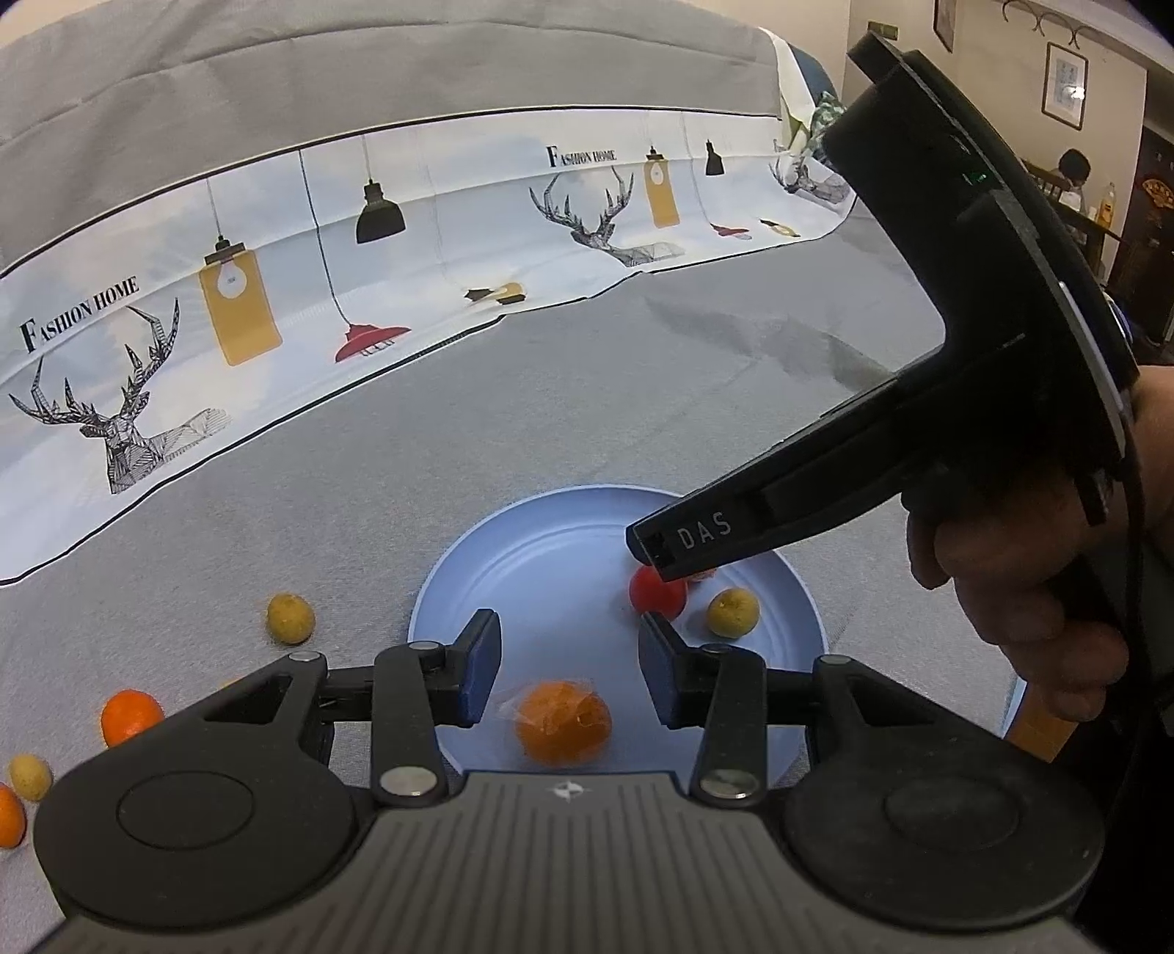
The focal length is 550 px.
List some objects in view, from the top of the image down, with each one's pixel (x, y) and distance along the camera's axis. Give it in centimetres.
- bottle: [659, 191], 75.4 cm
- bottle: [245, 328], 45.5 cm
- blue plate: [556, 568], 30.3 cm
- red tomato: [647, 591], 26.8 cm
- yellow-green round fruit: [732, 613], 26.1 cm
- yellow-green round fruit: [290, 620], 25.6 cm
- orange fruit: [558, 723], 20.4 cm

